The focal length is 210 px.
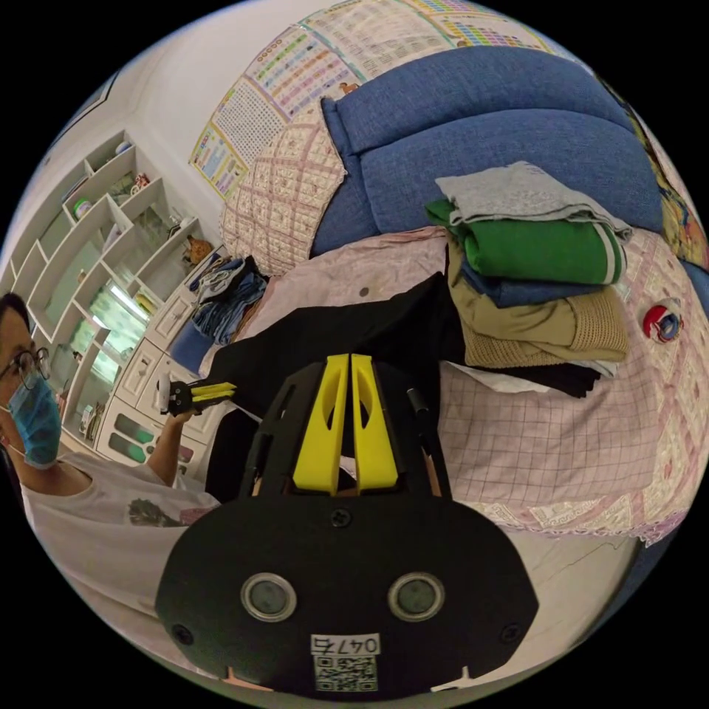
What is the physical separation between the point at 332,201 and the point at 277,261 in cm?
47.6

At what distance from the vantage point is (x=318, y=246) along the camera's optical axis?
82.5 centimetres

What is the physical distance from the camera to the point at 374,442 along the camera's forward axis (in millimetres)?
71

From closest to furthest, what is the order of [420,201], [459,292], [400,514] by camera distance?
[400,514] < [459,292] < [420,201]

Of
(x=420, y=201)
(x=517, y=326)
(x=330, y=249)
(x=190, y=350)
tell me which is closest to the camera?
(x=517, y=326)

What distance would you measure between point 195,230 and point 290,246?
1491mm

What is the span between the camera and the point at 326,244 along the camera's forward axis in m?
0.803

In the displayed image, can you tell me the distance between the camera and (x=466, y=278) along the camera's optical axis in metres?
0.258

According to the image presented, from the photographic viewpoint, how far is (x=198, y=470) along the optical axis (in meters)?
1.472

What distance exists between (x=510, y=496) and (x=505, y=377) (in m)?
0.170

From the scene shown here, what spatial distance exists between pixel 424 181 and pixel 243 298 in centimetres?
105.5

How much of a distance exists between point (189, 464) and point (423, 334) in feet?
7.387

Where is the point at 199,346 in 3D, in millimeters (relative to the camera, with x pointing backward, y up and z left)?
(-1159, 98, 1069)

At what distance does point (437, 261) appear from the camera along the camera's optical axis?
0.497 metres

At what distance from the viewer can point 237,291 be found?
1012 millimetres

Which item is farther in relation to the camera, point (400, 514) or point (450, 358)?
point (450, 358)

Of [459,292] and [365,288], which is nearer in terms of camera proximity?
[459,292]

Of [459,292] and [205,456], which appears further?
[205,456]

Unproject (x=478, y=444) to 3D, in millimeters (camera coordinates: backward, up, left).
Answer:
(-249, -118, -169)

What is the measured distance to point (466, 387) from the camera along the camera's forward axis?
0.295 m

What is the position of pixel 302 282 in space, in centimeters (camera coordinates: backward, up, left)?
(-87.7, 35.0, 24.9)

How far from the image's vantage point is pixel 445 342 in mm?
303

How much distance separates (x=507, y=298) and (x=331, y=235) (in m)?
0.772
